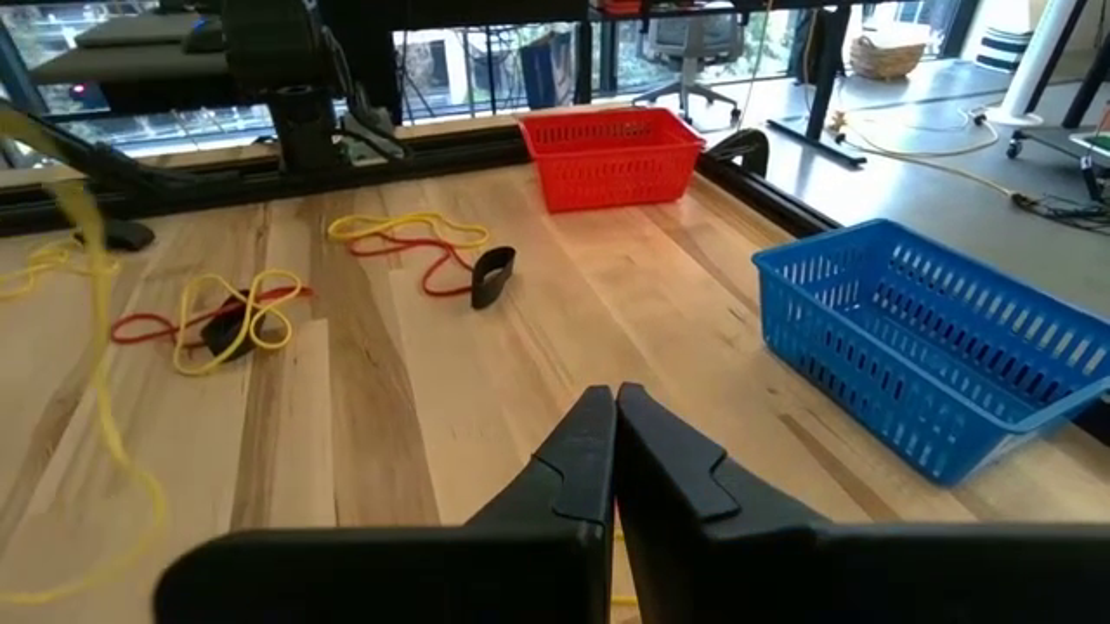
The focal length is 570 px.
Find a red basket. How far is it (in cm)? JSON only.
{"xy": [614, 156], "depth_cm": 47.4}
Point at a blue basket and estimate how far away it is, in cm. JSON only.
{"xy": [961, 363], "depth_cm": 32.3}
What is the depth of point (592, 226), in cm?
47.8
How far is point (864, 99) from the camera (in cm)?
366.0
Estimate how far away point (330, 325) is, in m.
0.366
